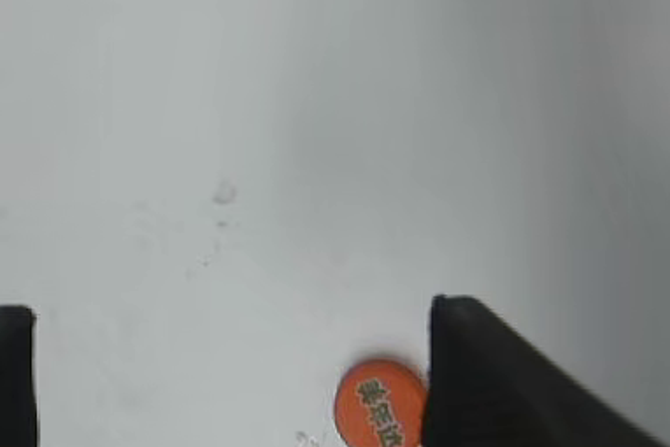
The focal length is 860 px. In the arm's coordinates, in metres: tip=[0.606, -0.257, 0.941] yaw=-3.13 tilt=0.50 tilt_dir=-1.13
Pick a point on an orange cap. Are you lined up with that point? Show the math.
Orange cap: pixel (383, 395)
Where the gripper would land: (334, 281)
Gap right in the image ~ 0.016 m
Gap up in the image ~ -0.033 m
Image right, in the arm's axes = (cos(yaw), sin(yaw)) = (cos(-3.13), sin(-3.13)) = (-1.000, -0.012)
Image up, in the arm's axes = (-sin(yaw), cos(yaw)) = (0.012, -1.000)
Move = gap right * image right + gap up * image up = 0.016 * (-1.000, -0.012) + (-0.033) * (0.012, -1.000) = (-0.016, 0.033) m
Target = tip + move = (0.606, -0.257) + (-0.016, 0.033) = (0.590, -0.224) m
Distance to move = sqrt((-0.016)**2 + 0.033**2) = 0.037 m
Lined up (within 0.02 m)? 0.037 >= 0.02, so no
